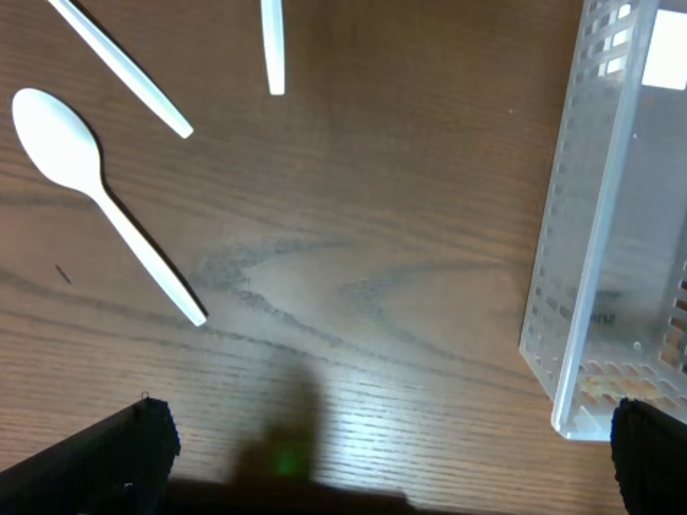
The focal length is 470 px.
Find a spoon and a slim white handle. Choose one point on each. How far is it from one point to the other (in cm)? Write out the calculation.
Spoon: pixel (55, 136), depth ≈ 27.1 cm
Slim white handle: pixel (147, 257), depth ≈ 29.2 cm
Gap across the image ≈ 8.3 cm
Depth gap = 29.2 - 27.1 = 2.1 cm
Total distance = √(gap across the image² + depth gap²) = √(8.3² + 2.1²) = 8.6 cm
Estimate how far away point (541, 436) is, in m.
0.355
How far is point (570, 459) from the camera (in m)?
0.362
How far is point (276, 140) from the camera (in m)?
0.286
